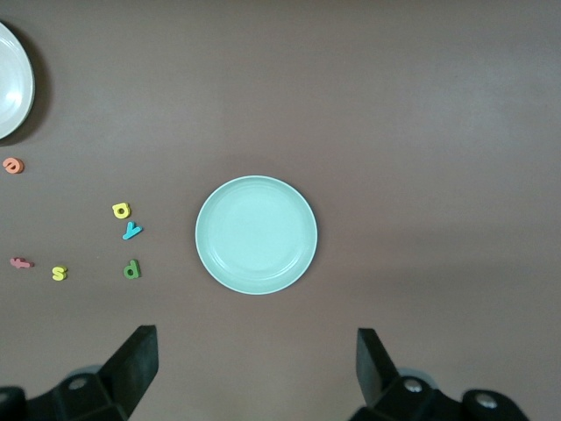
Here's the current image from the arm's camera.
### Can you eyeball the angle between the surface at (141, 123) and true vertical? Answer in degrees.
90

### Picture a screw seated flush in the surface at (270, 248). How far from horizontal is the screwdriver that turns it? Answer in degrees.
89

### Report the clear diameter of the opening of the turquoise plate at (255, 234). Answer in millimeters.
187

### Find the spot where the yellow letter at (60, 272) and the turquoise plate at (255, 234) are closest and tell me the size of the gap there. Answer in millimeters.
235

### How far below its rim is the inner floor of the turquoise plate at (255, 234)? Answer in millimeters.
19

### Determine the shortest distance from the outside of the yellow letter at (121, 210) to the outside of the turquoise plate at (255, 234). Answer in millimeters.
117

